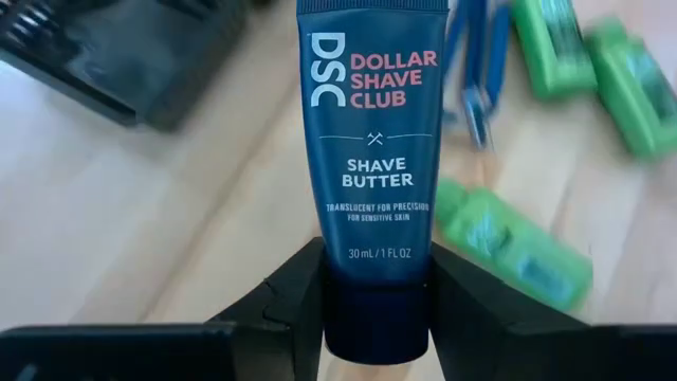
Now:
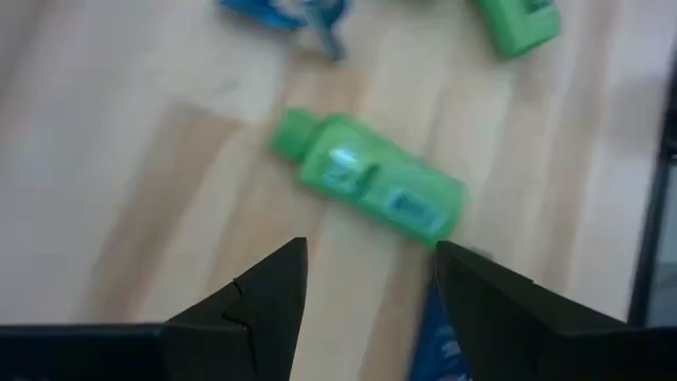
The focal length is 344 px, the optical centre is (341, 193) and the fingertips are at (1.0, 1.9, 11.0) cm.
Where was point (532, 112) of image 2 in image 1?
[661, 211]
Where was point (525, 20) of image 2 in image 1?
[657, 131]
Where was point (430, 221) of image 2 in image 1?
[557, 288]
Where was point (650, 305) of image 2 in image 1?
out of view
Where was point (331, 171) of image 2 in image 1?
[473, 236]
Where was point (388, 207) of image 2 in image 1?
[519, 271]
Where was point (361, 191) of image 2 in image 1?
[498, 255]
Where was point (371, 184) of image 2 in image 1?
[506, 250]
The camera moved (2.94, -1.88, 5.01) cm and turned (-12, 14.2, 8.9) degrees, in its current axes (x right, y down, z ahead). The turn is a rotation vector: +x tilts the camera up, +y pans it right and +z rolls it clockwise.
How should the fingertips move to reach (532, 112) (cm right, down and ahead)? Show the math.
In image 1: (661, 211)
Lens distortion: small
Corrected for the turn = (661, 211) rotated by (12, -14.2, -8.9) degrees = (529, 105)
Disparity in y = 105 - 112 = -7 px, too small to triangulate
Depth ~ 22.9 cm
Right of the camera ~ 12.9 cm
Down from the camera ~ -5.5 cm
From the fingertips = (right, down, depth) - fingertips = (12.9, -5.5, 22.9) - (1.0, 1.9, 11.0) = (11.9, -7.4, 11.9) cm
Between the fingers? no
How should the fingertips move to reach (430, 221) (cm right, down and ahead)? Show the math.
In image 1: (557, 288)
Lens distortion: small
Corrected for the turn = (557, 288) rotated by (12, -14.2, -8.9) degrees = (454, 184)
Disparity in y = 184 - 221 = -37 px
Pixels from centre = 184 - 193 = -9 px
Depth = (focal length * move down - pixels from centre * move ahead) / disparity = (344 * (-1.88) - (-9) * 5.01) / (-37) = (-646.72 - (-45.09)) / (-37) = -601.63 / (-37) = 16.3 cm
Right of the camera = (x - centre x) * depth / focal length = (430 - 341) * 16.3 / 344 = 4.2 cm
Down from the camera = (y - centre y) * depth / focal length = (221 - 193) * 16.3 / 344 = 1.3 cm
From the fingertips = (right, down, depth) - fingertips = (4.2, 1.3, 16.3) - (1.0, 1.9, 11.0) = (3.2, -0.6, 5.3) cm
Between the fingers? no
